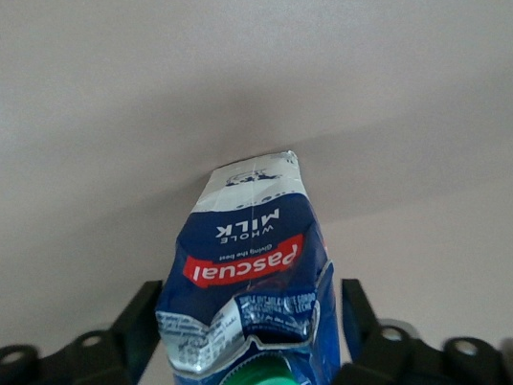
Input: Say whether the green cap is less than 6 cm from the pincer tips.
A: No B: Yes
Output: B
